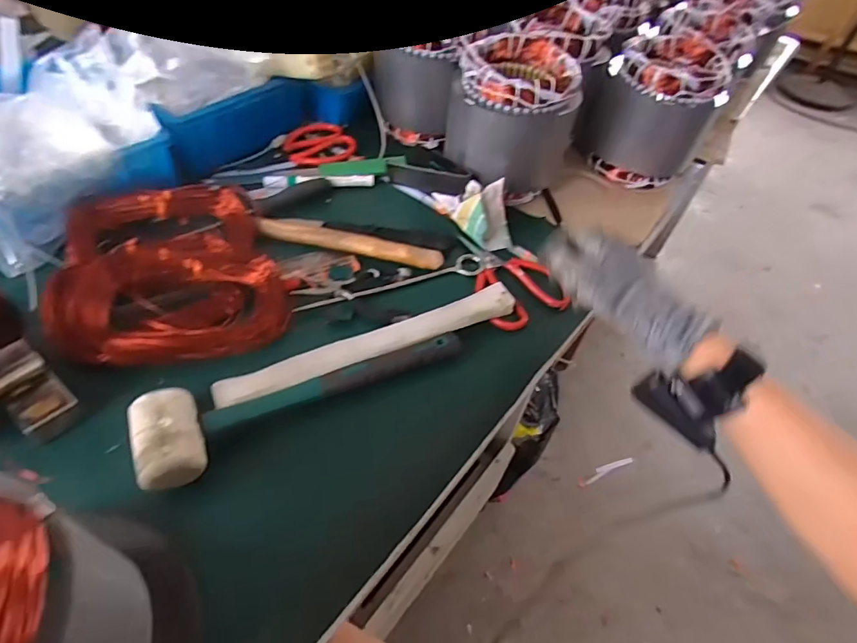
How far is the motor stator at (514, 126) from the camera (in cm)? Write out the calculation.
Edge pixels: (512, 32), (514, 200)
Physical size ~ 21.8 cm
Apparent size = sqrt((514 - 512)**2 + (200 - 32)**2) = 168 px
Focal length ~ 490 px
Depth = focal length * physical size / apparent size = 490 * 21.8 / 168 = 63.6 cm
